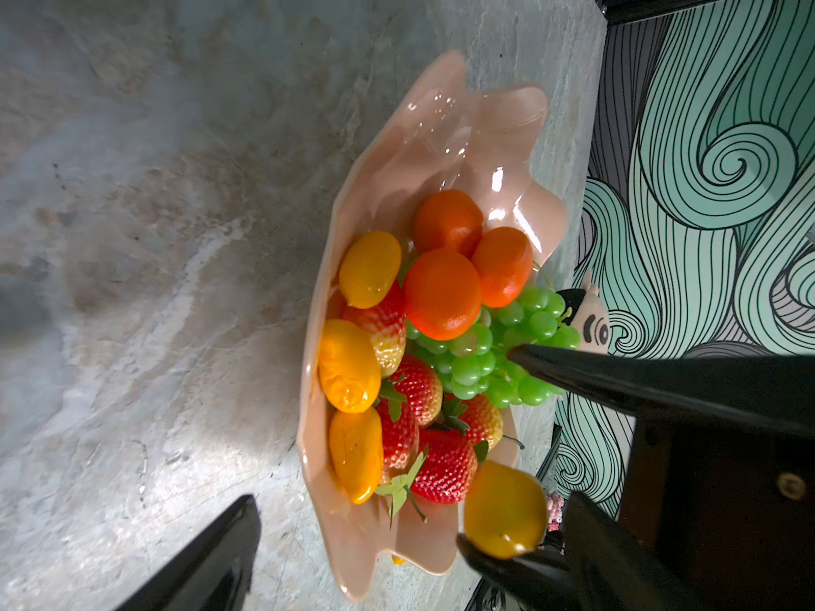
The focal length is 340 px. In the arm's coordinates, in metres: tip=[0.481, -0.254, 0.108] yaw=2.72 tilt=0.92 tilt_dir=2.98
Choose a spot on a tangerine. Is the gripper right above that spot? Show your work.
Tangerine: pixel (441, 291)
Spot straight below the gripper: (310, 442)
Error right in the image ≈ 0.077 m
Error up in the image ≈ 0.039 m
Image right, in the arm's axes = (cos(yaw), sin(yaw)) = (cos(2.72), sin(2.72)) = (-0.912, 0.409)
Image up, in the arm's axes = (-sin(yaw), cos(yaw)) = (-0.409, -0.912)
Move = error right * image right + error up * image up = 0.077 * (-0.912, 0.409) + 0.039 * (-0.409, -0.912) = (-0.086, -0.004) m
New position = tip + move = (0.481, -0.254) + (-0.086, -0.004) = (0.395, -0.258) m
Length of the move = sqrt((-0.086)^2 + (-0.004)^2) = 0.086 m
Lined up (within 0.02 m)? 0.086 >= 0.02, so no
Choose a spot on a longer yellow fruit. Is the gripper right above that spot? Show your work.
Longer yellow fruit: pixel (353, 431)
Spot straight below the gripper: (310, 442)
Error right in the image ≈ 0.023 m
Error up in the image ≈ -0.009 m (measured in the arm's xy plane; from this camera angle, the point appears above the landing spot)
Image right, in the arm's axes = (cos(yaw), sin(yaw)) = (cos(2.72), sin(2.72)) = (-0.912, 0.409)
Image up, in the arm's axes = (-sin(yaw), cos(yaw)) = (-0.409, -0.912)
Move = error right * image right + error up * image up = 0.023 * (-0.912, 0.409) + (-0.009) * (-0.409, -0.912) = (-0.017, 0.018) m
New position = tip + move = (0.481, -0.254) + (-0.017, 0.018) = (0.464, -0.236) m
Length of the move = sqrt((-0.017)^2 + 0.018^2) = 0.025 m
Lined up (within 0.02 m)? 0.025 >= 0.02, so no
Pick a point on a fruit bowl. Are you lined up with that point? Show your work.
Fruit bowl: pixel (455, 138)
Spot straight below the gripper: (310, 442)
Error right in the image ≈ 0.104 m
Error up in the image ≈ 0.108 m
Image right, in the arm's axes = (cos(yaw), sin(yaw)) = (cos(2.72), sin(2.72)) = (-0.912, 0.409)
Image up, in the arm's axes = (-sin(yaw), cos(yaw)) = (-0.409, -0.912)
Move = error right * image right + error up * image up = 0.104 * (-0.912, 0.409) + 0.108 * (-0.409, -0.912) = (-0.139, -0.056) m
New position = tip + move = (0.481, -0.254) + (-0.139, -0.056) = (0.342, -0.310) m
Length of the move = sqrt((-0.139)^2 + (-0.056)^2) = 0.150 m
Lined up (within 0.02 m)? 0.150 >= 0.02, so no
